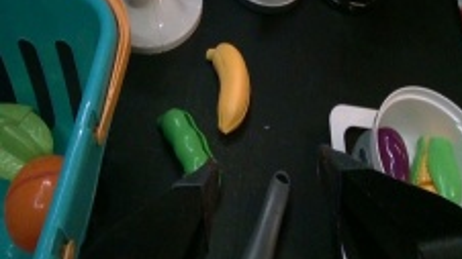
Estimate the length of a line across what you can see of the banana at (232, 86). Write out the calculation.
Actual size ~ 3.0 cm
Opposite edges: (219, 89), (249, 84)
Apparent size = sqrt((249 - 219)**2 + (89 - 84)**2) = 30 px
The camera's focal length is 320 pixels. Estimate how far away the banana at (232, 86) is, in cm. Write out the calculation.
Distance = focal length * actual size / apparent size = 320 * 3.0 / 30 = 32.0 cm
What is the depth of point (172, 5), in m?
0.355
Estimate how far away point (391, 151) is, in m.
0.281
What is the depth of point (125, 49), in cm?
20.2
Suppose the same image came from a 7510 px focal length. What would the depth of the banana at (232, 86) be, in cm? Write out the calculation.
Distance = focal length * actual size / apparent size = 7510 * 3.0 / 30 = 751.0 cm
